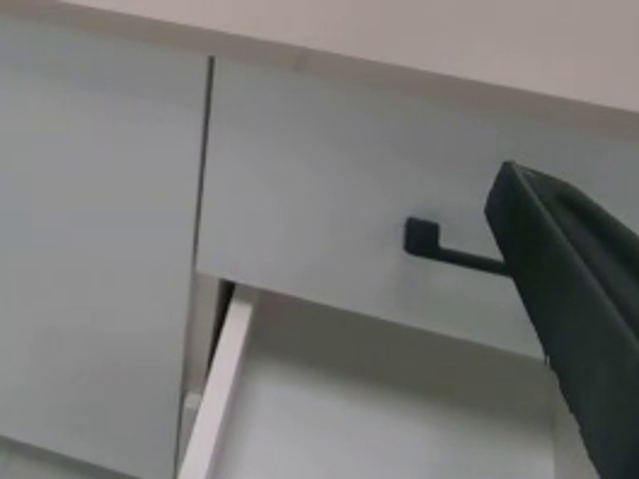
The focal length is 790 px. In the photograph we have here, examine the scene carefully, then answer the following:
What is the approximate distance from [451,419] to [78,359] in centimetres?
35.0

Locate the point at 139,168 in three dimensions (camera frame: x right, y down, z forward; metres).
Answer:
(-0.121, -0.048, 0.518)

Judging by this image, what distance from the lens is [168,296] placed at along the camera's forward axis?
2.062 feet

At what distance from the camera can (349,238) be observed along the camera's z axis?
54.5 cm

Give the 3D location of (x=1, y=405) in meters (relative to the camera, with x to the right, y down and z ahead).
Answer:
(-0.358, 0.188, 0.846)

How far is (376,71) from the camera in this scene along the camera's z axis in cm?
41.8

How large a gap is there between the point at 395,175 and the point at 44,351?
0.416m

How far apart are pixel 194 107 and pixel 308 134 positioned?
6.9 centimetres

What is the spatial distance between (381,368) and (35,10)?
0.498 metres

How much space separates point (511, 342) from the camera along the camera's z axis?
1.993ft

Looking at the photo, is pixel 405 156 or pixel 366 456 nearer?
pixel 405 156

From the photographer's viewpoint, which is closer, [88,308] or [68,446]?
[88,308]

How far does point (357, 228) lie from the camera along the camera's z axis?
536mm

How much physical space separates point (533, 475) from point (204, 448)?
334 mm

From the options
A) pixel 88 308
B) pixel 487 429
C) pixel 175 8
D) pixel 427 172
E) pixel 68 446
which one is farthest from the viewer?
pixel 68 446

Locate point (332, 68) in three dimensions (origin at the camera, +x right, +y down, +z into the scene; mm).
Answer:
(4, -88, 418)

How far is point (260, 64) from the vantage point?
422 mm

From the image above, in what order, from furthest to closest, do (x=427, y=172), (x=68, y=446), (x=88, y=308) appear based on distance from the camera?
(x=68, y=446)
(x=88, y=308)
(x=427, y=172)

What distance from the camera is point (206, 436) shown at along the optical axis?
561 millimetres

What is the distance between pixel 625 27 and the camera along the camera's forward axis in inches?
18.89

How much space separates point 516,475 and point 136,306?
0.367 meters

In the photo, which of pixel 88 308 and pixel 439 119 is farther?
pixel 88 308

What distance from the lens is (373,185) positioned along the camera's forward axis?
504mm
